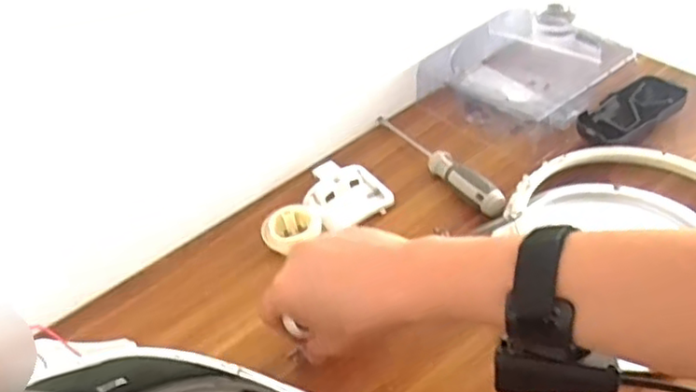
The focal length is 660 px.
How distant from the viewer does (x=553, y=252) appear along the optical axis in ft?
1.146

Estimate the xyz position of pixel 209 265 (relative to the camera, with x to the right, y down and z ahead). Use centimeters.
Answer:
(-12.5, 6.3, 59.3)

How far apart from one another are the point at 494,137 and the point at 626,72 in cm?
15.7

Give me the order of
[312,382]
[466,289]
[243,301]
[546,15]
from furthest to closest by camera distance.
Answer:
1. [546,15]
2. [243,301]
3. [312,382]
4. [466,289]

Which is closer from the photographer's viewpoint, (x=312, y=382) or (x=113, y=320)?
(x=312, y=382)

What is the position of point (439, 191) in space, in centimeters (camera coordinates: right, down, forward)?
(8.7, -0.4, 62.3)

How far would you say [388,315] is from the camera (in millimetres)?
393

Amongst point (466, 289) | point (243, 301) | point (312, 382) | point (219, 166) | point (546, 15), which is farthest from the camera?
point (219, 166)

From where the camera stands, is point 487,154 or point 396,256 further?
point 487,154

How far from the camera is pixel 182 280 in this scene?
0.587 meters

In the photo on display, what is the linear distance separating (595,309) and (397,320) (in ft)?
0.369

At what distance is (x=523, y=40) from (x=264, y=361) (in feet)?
1.529

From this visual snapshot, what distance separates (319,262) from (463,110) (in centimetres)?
34.4

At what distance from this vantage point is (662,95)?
65.4 cm

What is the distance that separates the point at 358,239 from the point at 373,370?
0.119 meters

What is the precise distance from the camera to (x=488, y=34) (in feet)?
2.485

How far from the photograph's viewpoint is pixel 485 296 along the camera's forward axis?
364 millimetres

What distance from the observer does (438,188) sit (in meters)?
0.626

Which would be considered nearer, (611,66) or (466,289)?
(466,289)

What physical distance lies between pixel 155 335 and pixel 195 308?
3.9cm

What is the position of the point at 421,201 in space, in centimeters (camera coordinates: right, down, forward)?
(6.9, 0.5, 62.0)

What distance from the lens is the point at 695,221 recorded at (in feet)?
1.766

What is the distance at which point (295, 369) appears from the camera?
0.500 meters
